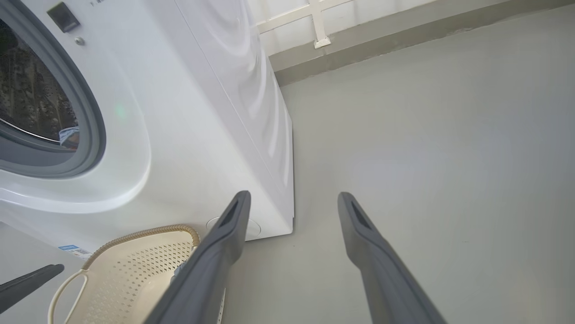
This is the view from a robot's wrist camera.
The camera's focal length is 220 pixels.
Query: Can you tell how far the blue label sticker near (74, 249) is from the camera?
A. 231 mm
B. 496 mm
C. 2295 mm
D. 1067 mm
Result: B. 496 mm
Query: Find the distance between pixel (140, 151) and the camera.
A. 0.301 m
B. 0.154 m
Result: A. 0.301 m
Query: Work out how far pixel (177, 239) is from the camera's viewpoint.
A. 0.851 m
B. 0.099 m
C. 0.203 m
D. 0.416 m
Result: D. 0.416 m
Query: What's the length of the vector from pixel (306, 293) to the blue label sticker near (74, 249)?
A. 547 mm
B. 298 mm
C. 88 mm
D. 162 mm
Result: A. 547 mm
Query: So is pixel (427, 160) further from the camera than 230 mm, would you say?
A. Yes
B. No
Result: A. Yes
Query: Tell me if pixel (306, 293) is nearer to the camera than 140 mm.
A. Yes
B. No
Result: B. No
